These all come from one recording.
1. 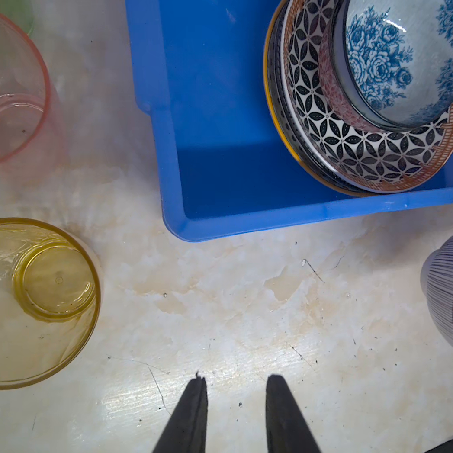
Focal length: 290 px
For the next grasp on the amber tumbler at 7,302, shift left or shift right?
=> Left
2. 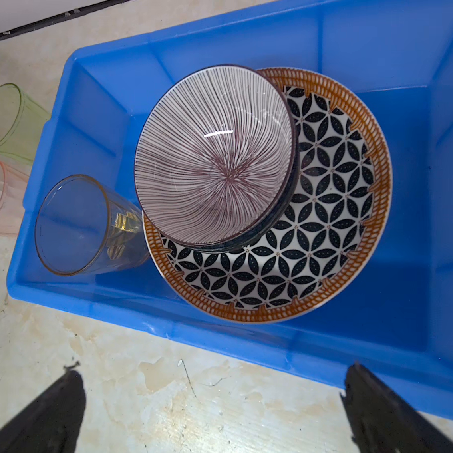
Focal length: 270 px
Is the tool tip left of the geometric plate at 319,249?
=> Yes
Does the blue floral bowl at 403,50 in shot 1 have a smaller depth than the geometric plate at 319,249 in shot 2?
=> No
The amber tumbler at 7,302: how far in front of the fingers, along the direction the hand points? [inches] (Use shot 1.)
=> 4.6 inches
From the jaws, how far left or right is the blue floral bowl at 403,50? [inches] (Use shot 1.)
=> Right by 6.1 inches
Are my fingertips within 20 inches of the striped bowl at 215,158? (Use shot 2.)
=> Yes
